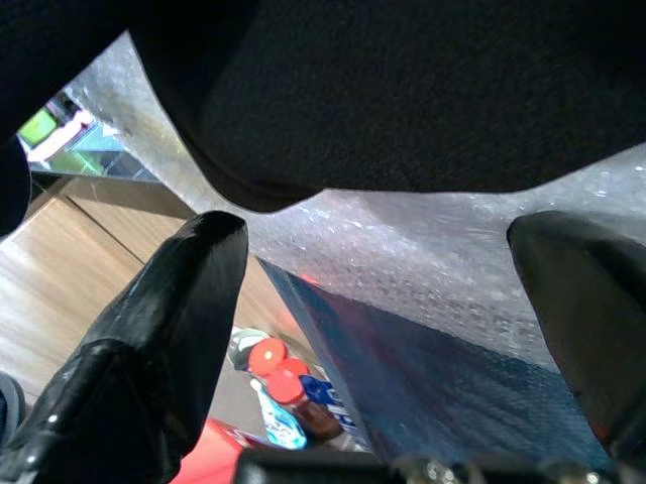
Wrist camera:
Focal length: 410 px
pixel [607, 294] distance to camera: 0.069 m.
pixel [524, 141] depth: 0.063 m.
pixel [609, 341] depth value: 0.069 m.
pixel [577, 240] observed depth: 0.077 m.
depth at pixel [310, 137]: 0.072 m.
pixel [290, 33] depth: 0.064 m.
